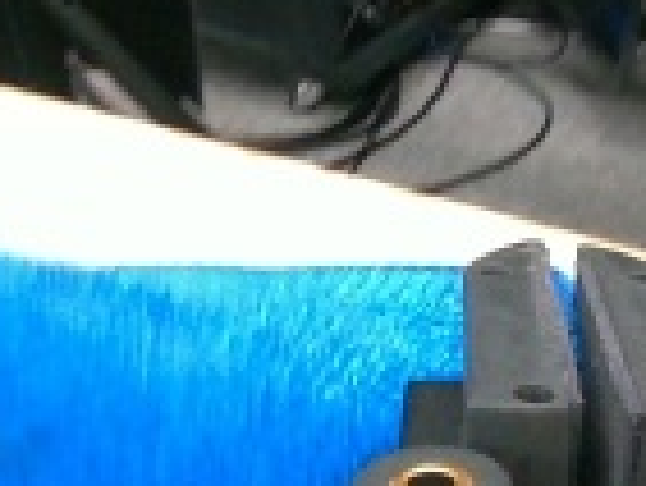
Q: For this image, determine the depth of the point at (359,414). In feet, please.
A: About 0.4 ft
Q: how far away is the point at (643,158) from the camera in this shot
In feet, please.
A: About 5.0 ft
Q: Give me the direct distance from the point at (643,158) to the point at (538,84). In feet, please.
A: About 0.9 ft
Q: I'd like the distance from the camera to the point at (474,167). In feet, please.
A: About 5.1 ft
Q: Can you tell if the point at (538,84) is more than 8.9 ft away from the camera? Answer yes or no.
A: No
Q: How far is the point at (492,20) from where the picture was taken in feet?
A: About 6.4 ft
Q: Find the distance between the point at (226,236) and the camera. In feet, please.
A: About 1.3 ft
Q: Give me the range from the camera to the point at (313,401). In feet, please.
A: About 0.4 ft
